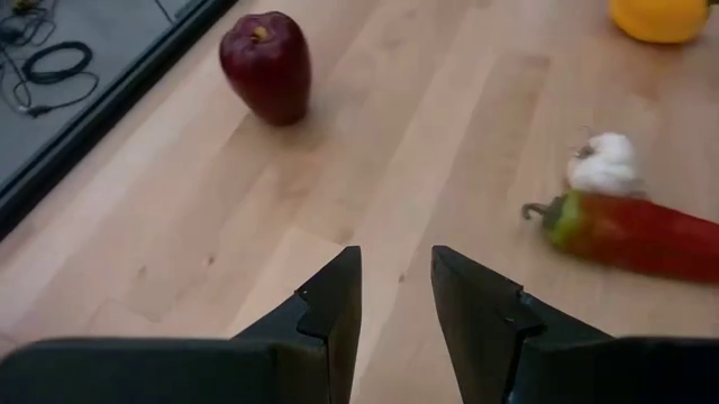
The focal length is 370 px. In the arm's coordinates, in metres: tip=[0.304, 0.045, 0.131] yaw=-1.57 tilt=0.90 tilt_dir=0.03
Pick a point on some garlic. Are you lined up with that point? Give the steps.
Garlic: pixel (603, 163)
Where the gripper would land if lowered vertically: (386, 353)
Offset right in the image ≈ 0.145 m
Offset up in the image ≈ 0.109 m
Image right, in the arm's axes = (cos(yaw), sin(yaw)) = (cos(-1.57), sin(-1.57)) = (0.001, -1.000)
Image up, in the arm's axes = (-sin(yaw), cos(yaw)) = (1.000, 0.001)
Move = offset right × image right + offset up × image up = 0.145 × (0.001, -1.000) + 0.109 × (1.000, 0.001) = (0.109, -0.145) m
Goal = tip + move = (0.304, 0.045) + (0.109, -0.145) = (0.413, -0.100) m
Distance to move = √(0.109² + (-0.145)²) = 0.181 m
Lined up (within 0.02 m)? 0.181 ≥ 0.02, so no
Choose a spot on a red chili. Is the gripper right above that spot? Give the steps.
Red chili: pixel (635, 231)
Where the gripper would land if lowered vertically: (386, 353)
Offset right in the image ≈ 0.153 m
Offset up in the image ≈ 0.063 m
Image right, in the arm's axes = (cos(yaw), sin(yaw)) = (cos(-1.57), sin(-1.57)) = (0.001, -1.000)
Image up, in the arm's axes = (-sin(yaw), cos(yaw)) = (1.000, 0.001)
Move = offset right × image right + offset up × image up = 0.153 × (0.001, -1.000) + 0.063 × (1.000, 0.001) = (0.063, -0.153) m
Goal = tip + move = (0.304, 0.045) + (0.063, -0.153) = (0.367, -0.108) m
Distance to move = √(0.063² + (-0.153)²) = 0.165 m
Lined up (within 0.02 m)? 0.165 ≥ 0.02, so no
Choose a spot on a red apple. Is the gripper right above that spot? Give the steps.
Red apple: pixel (266, 65)
Where the gripper would land if lowered vertically: (386, 353)
Offset right in the image ≈ -0.082 m
Offset up in the image ≈ 0.183 m
Image right, in the arm's axes = (cos(yaw), sin(yaw)) = (cos(-1.57), sin(-1.57)) = (0.001, -1.000)
Image up, in the arm's axes = (-sin(yaw), cos(yaw)) = (1.000, 0.001)
Move = offset right × image right + offset up × image up = -0.082 × (0.001, -1.000) + 0.183 × (1.000, 0.001) = (0.183, 0.082) m
Goal = tip + move = (0.304, 0.045) + (0.183, 0.082) = (0.487, 0.127) m
Distance to move = √(0.183² + 0.082²) = 0.201 m
Lined up (within 0.02 m)? 0.201 ≥ 0.02, so no
